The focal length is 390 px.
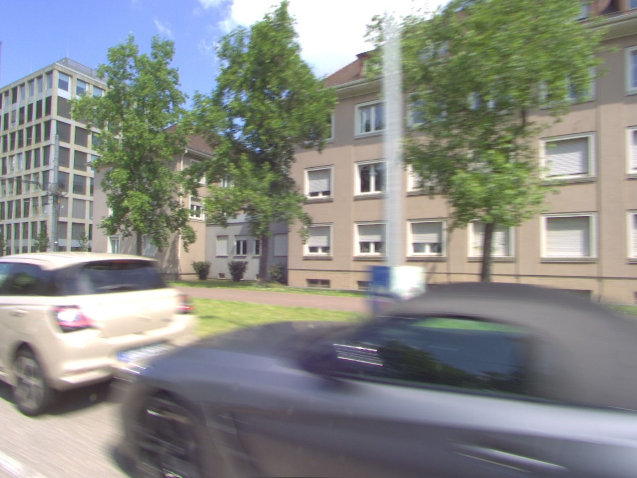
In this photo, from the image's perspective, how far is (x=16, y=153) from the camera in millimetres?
62790

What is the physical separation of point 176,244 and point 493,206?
23.0 meters

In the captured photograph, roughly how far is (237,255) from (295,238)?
7.05 metres

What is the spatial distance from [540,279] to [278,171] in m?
13.8

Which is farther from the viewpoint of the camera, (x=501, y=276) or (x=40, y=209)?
(x=40, y=209)

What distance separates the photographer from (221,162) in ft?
65.5

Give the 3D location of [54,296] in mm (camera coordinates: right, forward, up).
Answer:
(-2513, 3561, -530)

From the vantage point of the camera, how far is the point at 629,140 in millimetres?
18454

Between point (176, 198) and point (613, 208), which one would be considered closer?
point (613, 208)

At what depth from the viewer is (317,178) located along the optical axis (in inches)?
1024

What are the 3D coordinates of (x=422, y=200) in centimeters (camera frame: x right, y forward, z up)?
(581, 2252, 207)

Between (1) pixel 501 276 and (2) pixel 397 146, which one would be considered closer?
(2) pixel 397 146

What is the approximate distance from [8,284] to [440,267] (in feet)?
67.1

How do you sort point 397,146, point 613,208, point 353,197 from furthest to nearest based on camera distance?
point 353,197 > point 613,208 > point 397,146

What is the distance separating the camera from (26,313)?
3503 millimetres

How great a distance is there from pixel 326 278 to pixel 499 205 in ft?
39.9

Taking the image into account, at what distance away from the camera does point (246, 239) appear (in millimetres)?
30633

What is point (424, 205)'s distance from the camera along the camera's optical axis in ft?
73.7

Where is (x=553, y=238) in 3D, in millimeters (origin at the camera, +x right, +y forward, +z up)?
(11332, 19710, 41)

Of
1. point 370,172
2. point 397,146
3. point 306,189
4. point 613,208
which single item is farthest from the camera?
point 370,172

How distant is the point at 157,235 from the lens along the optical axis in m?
25.2

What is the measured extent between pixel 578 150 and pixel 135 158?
25.6 metres

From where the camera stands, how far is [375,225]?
24.0 metres
